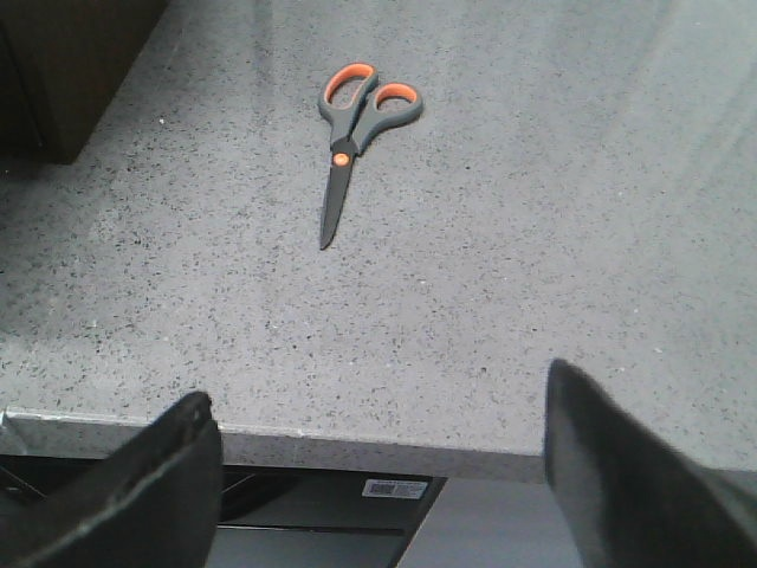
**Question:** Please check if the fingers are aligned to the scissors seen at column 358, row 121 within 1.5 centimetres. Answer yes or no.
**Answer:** No.

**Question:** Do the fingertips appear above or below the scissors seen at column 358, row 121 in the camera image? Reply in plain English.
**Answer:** In the camera image, the fingertips are below the scissors seen at column 358, row 121.

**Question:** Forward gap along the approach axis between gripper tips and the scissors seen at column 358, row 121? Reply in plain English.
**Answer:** Counting only the direction the gripper points, the scissors seen at column 358, row 121 is ahead of the jaw tips by 354 millimetres.

